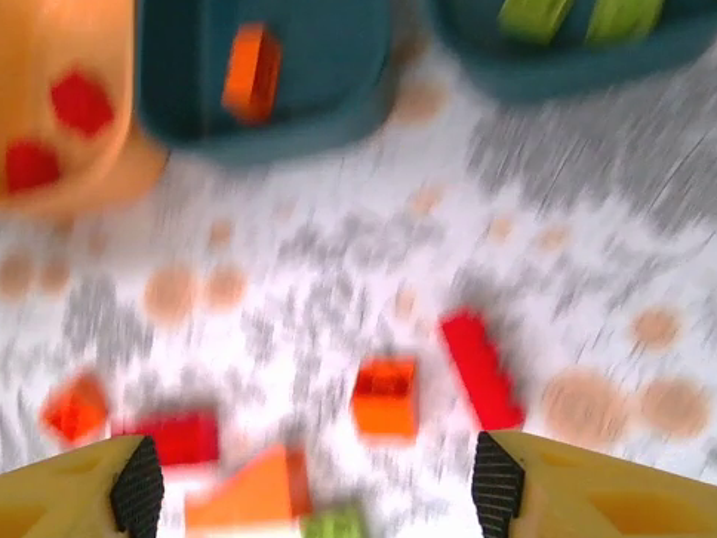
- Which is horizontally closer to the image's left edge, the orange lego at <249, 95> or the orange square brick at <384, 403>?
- The orange lego.
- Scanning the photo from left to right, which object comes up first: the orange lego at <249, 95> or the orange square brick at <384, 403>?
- The orange lego.
